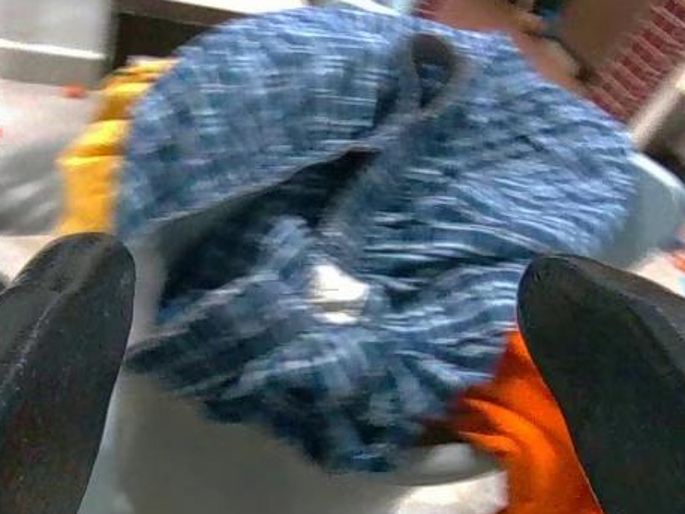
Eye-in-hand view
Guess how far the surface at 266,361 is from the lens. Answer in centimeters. Approx. 21 cm
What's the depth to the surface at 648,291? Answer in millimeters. Approx. 82 mm
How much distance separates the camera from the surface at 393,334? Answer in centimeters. Approx. 30 cm
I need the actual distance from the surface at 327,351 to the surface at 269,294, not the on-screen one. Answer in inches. Approx. 1 in
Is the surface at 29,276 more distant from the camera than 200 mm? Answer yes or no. No
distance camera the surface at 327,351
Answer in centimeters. Approx. 21 cm
